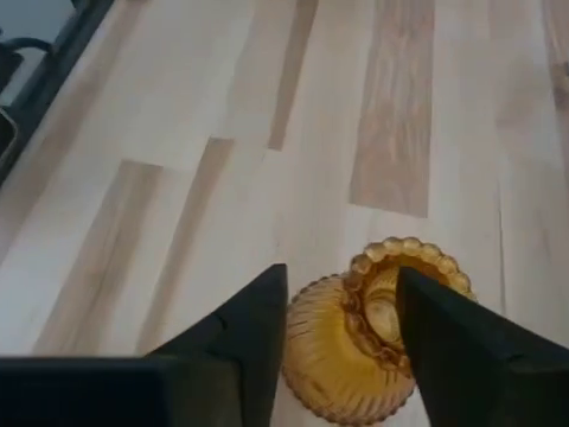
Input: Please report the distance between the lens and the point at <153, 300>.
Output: approx. 7.4 inches
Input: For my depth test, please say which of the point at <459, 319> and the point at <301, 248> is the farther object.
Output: the point at <301, 248>
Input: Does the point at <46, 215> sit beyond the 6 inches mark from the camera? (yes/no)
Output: yes
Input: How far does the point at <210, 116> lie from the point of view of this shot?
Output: approx. 9.3 inches
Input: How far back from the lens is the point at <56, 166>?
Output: approx. 8.5 inches
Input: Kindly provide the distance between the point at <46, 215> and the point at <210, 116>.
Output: approx. 4.1 inches
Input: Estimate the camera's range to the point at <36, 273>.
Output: approx. 7.5 inches
